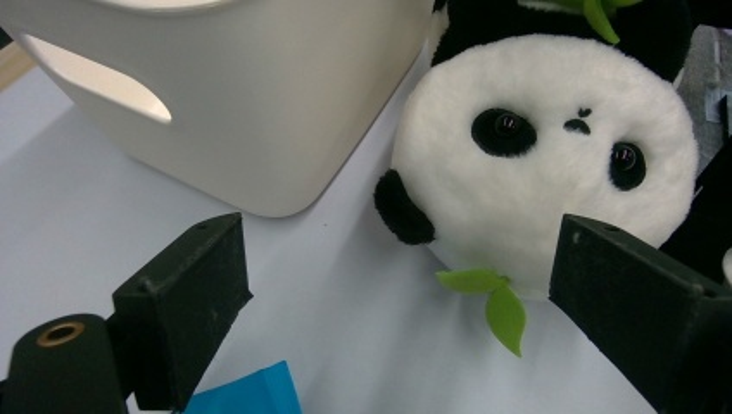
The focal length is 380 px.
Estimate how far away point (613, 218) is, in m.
0.137
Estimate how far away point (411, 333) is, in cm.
20.3
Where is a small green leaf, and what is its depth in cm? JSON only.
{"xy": [504, 306], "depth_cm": 17.2}
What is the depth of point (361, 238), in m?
0.234
